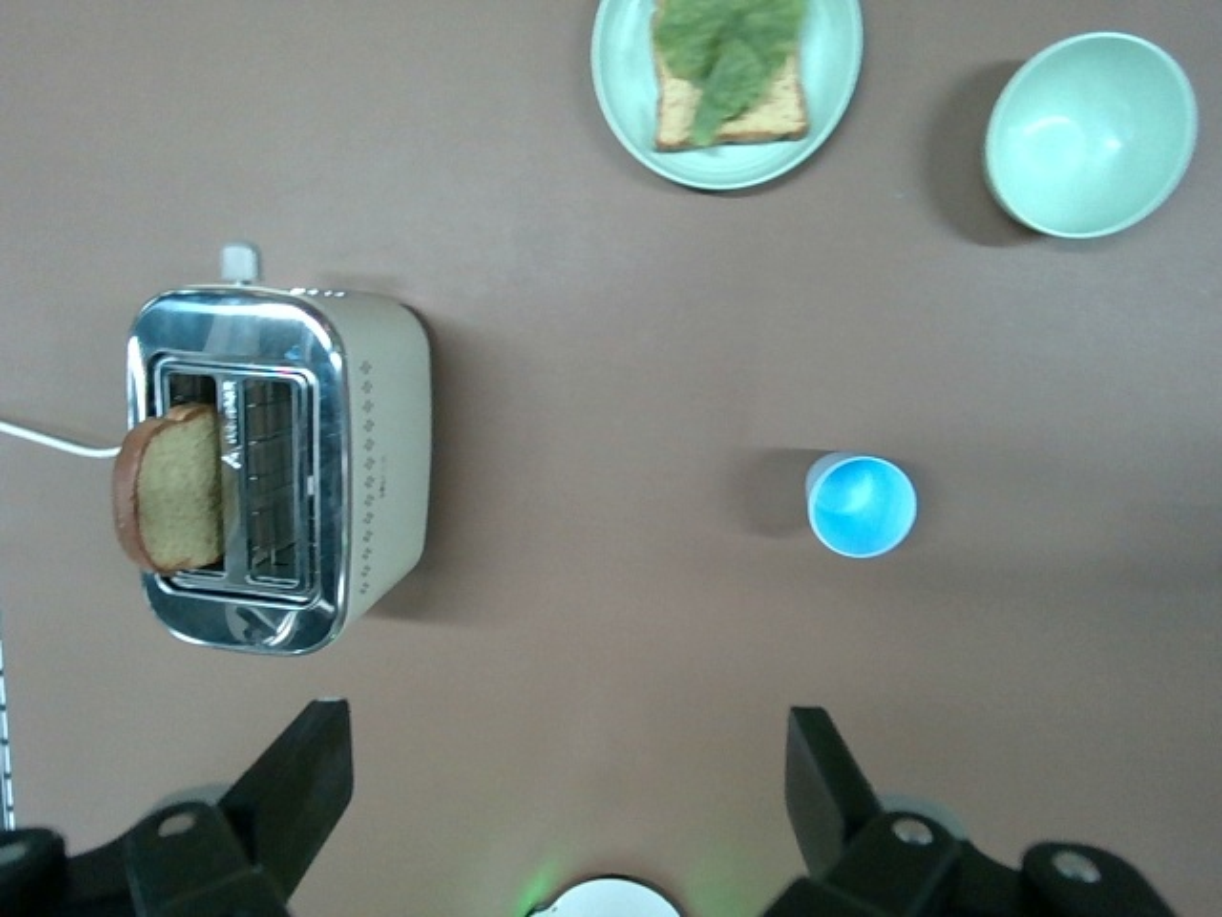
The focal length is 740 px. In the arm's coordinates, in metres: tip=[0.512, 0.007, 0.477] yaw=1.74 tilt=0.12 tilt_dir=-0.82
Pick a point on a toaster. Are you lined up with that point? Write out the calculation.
Toaster: at (316, 381)
Spot straight below the gripper: (661, 452)
Error right in the image ≈ -0.212 m
Error up in the image ≈ 0.071 m
Image right, in the arm's axes = (cos(yaw), sin(yaw)) = (cos(1.74), sin(1.74)) = (-0.168, 0.986)
Image up, in the arm's axes = (-sin(yaw), cos(yaw)) = (-0.986, -0.168)
Move = error right × image right + error up × image up = -0.212 × (-0.168, 0.986) + 0.071 × (-0.986, -0.168) = (-0.034, -0.221) m
New position = tip + move = (0.512, 0.007) + (-0.034, -0.221) = (0.478, -0.214) m
Length of the move = √((-0.034)² + (-0.221)²) = 0.224 m
Lined up (within 0.02 m)? 0.224 ≥ 0.02, so no
